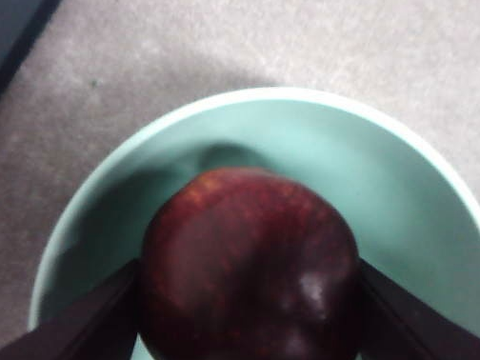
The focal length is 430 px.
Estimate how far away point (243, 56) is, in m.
0.17
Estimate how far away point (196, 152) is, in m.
0.14
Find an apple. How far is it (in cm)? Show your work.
Pixel: (250, 270)
Endpoints: (141, 280), (357, 280)
Apparent size = 357 - 141 = 216 px
Real size ~ 5.2 cm
Depth = focal length * real size / apparent size = 430 * 5.2 / 216 = 10.4 cm
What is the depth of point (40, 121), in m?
0.17
